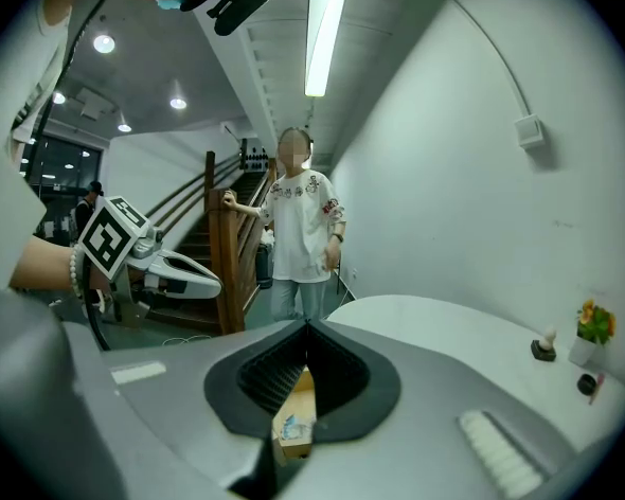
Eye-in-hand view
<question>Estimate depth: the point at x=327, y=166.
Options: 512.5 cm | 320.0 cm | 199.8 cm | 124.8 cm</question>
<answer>320.0 cm</answer>
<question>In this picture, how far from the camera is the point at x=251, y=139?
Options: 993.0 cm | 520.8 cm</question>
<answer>520.8 cm</answer>
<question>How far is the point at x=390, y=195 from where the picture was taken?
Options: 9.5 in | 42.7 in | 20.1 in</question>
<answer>42.7 in</answer>
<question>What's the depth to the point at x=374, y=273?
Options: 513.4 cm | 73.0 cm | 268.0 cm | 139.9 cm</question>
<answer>139.9 cm</answer>
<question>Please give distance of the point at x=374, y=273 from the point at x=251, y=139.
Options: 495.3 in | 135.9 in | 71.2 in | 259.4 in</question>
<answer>259.4 in</answer>
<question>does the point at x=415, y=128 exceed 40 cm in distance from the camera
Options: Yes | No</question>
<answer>Yes</answer>
